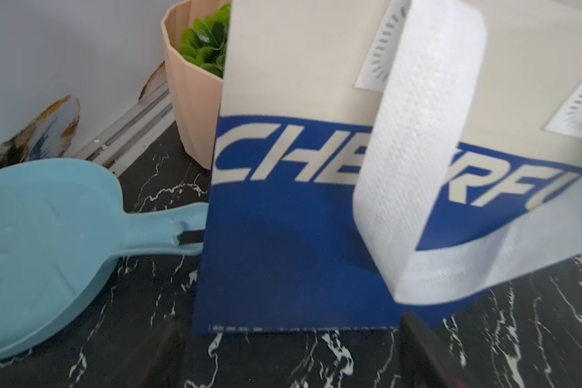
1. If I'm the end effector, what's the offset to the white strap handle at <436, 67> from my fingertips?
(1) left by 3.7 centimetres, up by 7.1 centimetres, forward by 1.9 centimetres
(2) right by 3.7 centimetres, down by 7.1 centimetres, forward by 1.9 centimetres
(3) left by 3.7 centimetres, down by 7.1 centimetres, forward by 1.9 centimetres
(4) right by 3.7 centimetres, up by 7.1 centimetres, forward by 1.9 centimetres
4
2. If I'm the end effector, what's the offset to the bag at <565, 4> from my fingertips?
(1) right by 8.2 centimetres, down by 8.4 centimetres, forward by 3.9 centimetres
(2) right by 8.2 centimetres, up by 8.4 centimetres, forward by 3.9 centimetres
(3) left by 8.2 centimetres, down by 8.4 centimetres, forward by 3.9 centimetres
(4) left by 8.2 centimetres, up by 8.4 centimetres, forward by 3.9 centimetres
2
